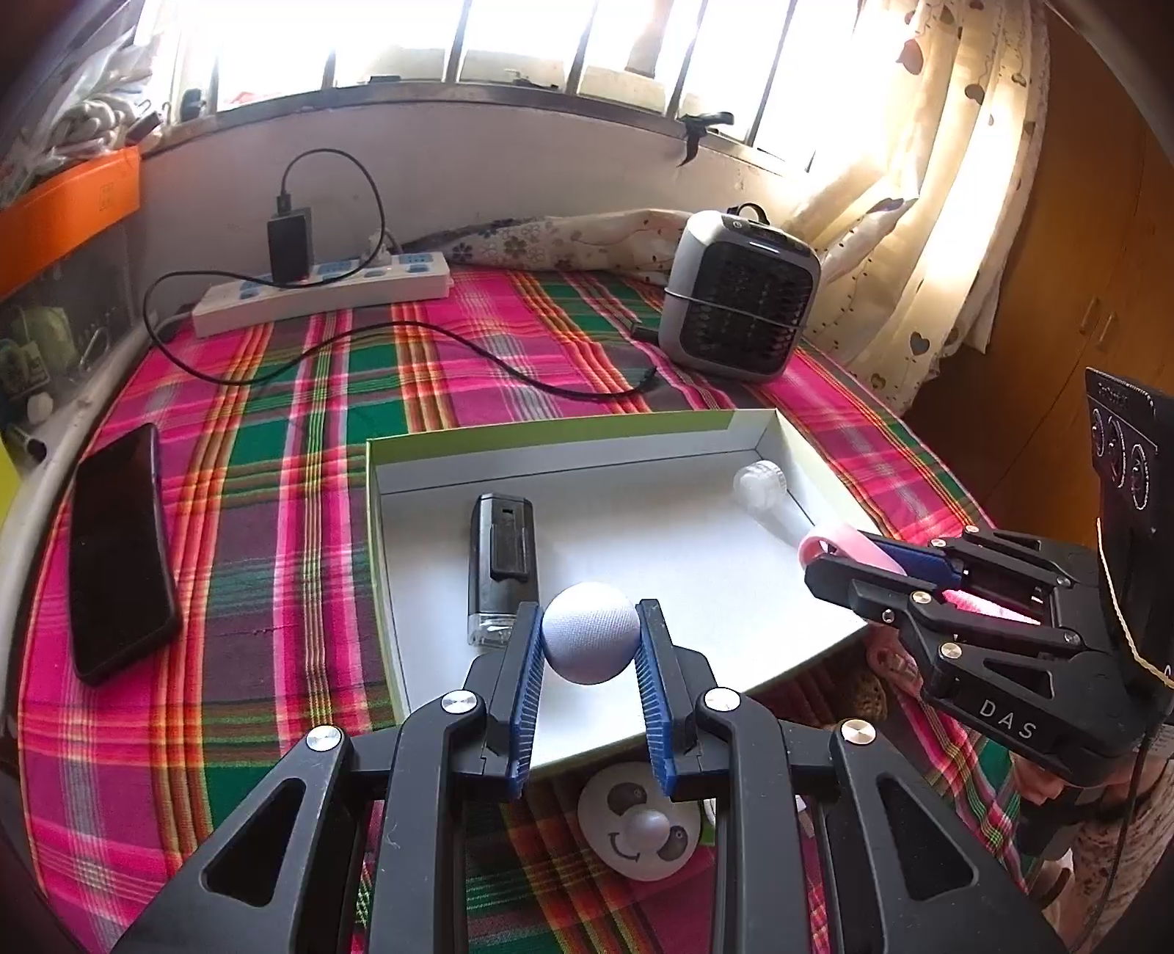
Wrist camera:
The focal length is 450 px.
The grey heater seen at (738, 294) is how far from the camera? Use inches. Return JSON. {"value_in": 12.1}
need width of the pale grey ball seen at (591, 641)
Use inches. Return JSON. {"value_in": 1.0}
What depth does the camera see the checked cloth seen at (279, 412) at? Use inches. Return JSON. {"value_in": 9.2}
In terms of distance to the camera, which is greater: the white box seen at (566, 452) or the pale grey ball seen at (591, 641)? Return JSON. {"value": "white box"}
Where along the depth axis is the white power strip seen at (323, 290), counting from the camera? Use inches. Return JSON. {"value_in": 12.6}
